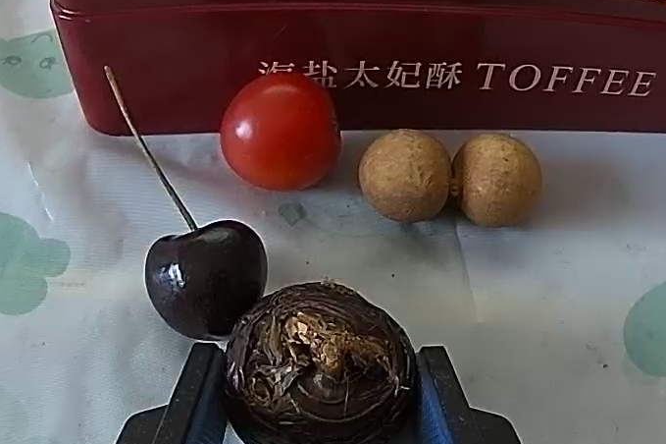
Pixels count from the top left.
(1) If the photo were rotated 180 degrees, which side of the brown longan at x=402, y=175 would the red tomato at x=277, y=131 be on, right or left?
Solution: right
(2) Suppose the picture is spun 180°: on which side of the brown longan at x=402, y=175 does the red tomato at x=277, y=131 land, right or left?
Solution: right
